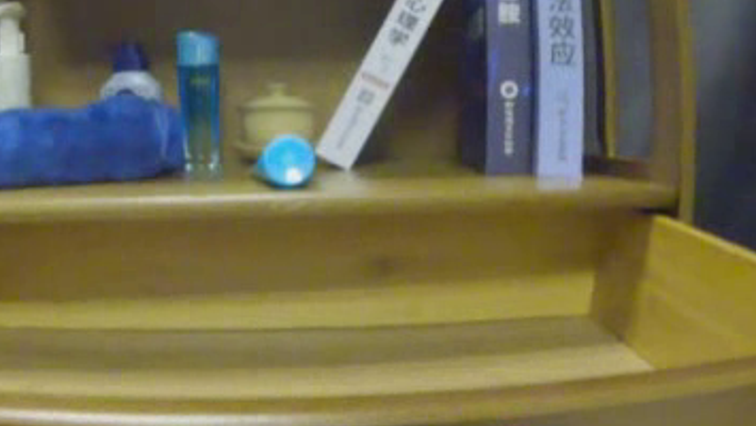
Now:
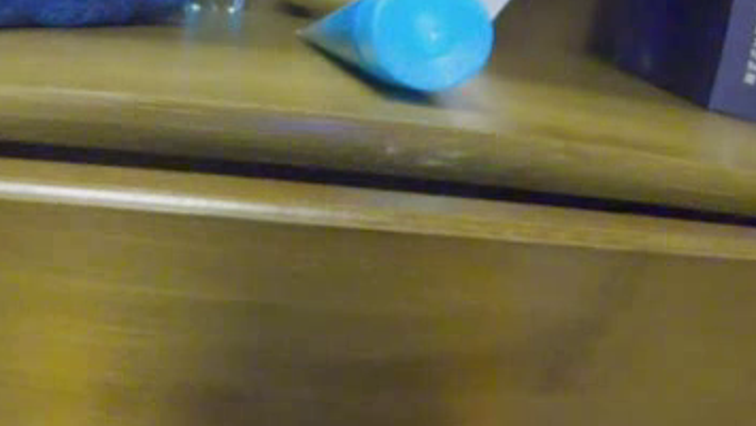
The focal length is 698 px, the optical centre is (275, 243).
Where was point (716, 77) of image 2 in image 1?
[487, 154]
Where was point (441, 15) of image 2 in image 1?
[293, 152]
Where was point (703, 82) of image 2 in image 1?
[481, 158]
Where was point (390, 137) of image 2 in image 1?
[274, 201]
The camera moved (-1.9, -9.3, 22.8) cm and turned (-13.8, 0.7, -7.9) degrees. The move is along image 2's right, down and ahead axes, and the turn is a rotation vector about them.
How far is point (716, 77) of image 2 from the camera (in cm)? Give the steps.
Same point in image 1: (487, 154)
Lens distortion: too large to triangulate
Estimated depth: about 25.0 cm
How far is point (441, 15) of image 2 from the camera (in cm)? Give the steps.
Same point in image 1: (293, 152)
Lens distortion: too large to triangulate
Estimated depth: about 15.4 cm
